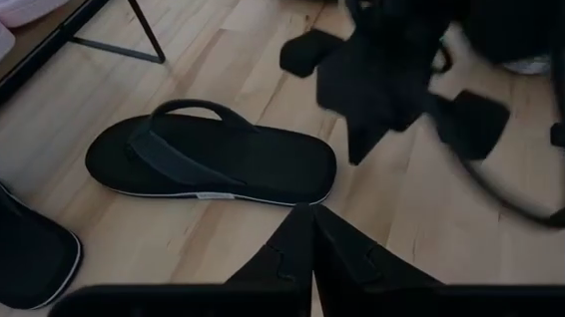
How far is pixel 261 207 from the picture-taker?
0.35 metres

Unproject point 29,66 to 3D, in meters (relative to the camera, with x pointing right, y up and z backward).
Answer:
(-0.400, 0.146, -0.506)

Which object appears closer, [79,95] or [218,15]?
[79,95]

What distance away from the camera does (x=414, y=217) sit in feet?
1.05

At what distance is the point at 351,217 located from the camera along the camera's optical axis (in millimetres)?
329

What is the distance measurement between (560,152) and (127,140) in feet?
1.61

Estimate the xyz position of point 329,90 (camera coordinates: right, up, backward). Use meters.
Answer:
(0.031, 0.045, -0.215)

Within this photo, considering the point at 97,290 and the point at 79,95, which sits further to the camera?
the point at 79,95

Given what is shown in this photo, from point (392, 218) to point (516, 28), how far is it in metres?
0.21

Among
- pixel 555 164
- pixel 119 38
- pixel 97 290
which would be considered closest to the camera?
pixel 97 290

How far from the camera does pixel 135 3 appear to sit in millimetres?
421

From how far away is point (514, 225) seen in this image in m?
0.31

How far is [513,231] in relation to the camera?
11.96 inches

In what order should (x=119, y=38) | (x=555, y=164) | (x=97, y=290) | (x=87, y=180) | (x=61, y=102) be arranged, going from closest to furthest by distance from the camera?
(x=97, y=290) → (x=555, y=164) → (x=87, y=180) → (x=61, y=102) → (x=119, y=38)

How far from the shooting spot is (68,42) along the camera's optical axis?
0.55 metres

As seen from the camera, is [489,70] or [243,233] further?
[489,70]

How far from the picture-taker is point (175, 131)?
1.291ft

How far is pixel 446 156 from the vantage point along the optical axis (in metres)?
0.35

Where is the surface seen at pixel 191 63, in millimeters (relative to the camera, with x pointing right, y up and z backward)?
(-137, 142, -484)

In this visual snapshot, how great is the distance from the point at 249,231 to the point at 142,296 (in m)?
0.31

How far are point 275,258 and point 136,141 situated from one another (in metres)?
0.36

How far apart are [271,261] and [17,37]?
1.154 feet

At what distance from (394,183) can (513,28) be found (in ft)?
0.69
